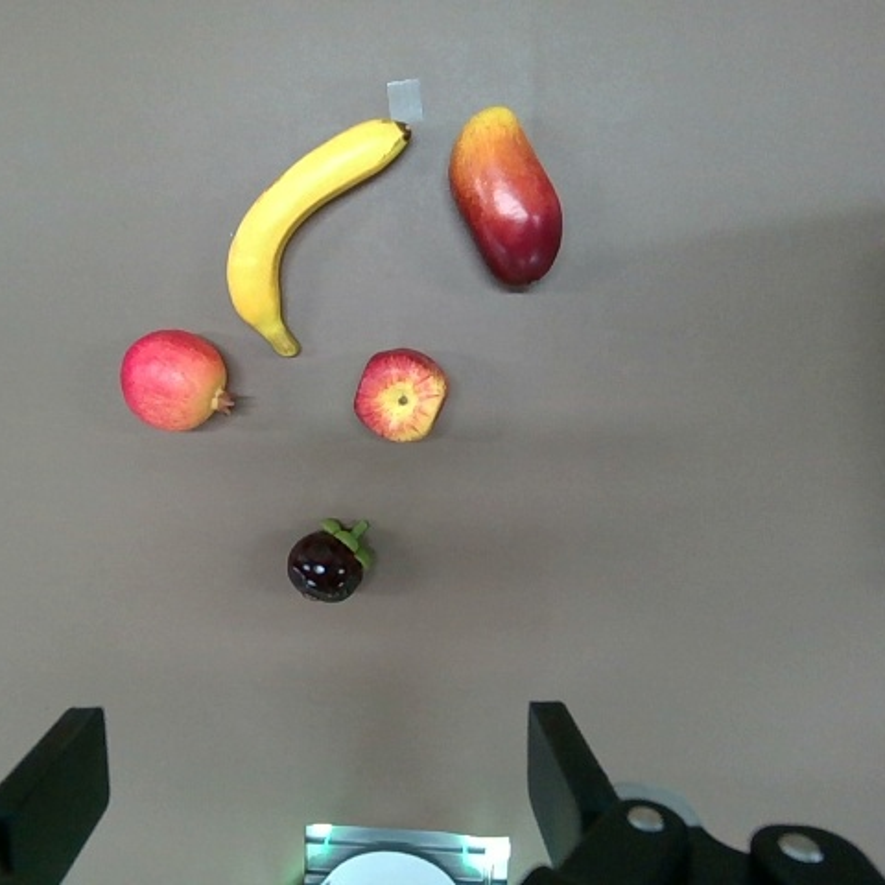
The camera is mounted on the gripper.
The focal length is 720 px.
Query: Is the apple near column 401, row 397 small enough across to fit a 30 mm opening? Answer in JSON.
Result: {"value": false}
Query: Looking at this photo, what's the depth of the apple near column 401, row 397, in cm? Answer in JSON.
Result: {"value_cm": 51.1}
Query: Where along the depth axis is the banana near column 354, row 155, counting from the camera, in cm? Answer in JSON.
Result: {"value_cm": 49.5}
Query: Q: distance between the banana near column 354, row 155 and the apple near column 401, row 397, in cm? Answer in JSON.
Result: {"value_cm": 17.1}
